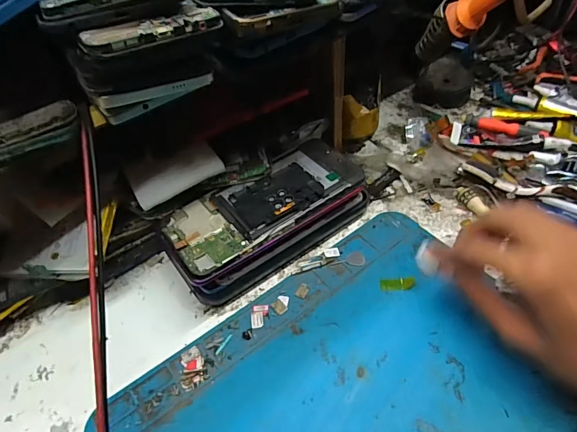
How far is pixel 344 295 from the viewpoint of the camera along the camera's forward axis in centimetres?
31.7

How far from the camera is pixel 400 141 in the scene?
441 millimetres

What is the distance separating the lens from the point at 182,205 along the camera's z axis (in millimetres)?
326

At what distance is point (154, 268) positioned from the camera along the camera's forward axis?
350 millimetres

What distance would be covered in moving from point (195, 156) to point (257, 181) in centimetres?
5.5

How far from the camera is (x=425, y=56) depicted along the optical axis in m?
0.436

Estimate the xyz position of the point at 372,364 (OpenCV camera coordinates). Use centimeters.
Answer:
(5.8, 10.2, 27.9)

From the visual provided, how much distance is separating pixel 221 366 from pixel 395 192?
0.224 meters

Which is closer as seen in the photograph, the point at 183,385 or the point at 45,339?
the point at 183,385

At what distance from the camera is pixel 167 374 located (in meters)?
0.284

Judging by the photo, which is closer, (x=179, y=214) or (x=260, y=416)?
(x=260, y=416)

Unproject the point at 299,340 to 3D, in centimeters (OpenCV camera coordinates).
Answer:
(0.8, 9.0, 29.4)

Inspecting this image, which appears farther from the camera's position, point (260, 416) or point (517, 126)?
point (517, 126)

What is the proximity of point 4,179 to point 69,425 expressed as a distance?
0.625ft

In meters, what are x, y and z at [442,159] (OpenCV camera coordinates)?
(0.156, -0.057, 0.410)

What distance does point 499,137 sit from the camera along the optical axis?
1.413 ft

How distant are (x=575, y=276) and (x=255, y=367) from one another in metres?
0.200

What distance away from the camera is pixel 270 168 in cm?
33.9

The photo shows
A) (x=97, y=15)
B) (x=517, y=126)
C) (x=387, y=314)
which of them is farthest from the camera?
(x=517, y=126)

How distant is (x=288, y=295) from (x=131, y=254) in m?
0.138

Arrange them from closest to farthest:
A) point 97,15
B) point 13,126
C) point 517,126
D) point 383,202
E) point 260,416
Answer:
point 97,15, point 13,126, point 260,416, point 383,202, point 517,126

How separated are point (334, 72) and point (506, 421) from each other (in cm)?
29.5

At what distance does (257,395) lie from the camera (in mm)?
270
